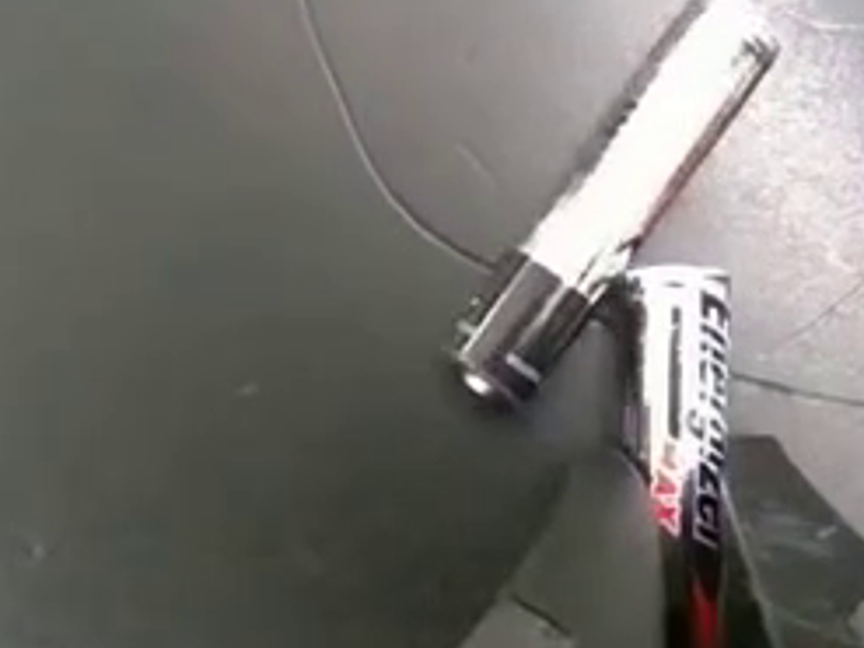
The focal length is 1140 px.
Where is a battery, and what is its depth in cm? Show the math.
Position in the image: (711, 57)
Endpoints: (472, 389), (748, 6)
Span in pixels = sqrt((748 - 472)^2 + (389 - 6)^2) = 472 px
True span ≈ 4.1 cm
Distance = focal length * true span / span in pixels = 1140 * 4.1 / 472 = 9.9 cm
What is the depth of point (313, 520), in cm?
9.8
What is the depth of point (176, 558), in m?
0.097
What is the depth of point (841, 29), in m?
0.101
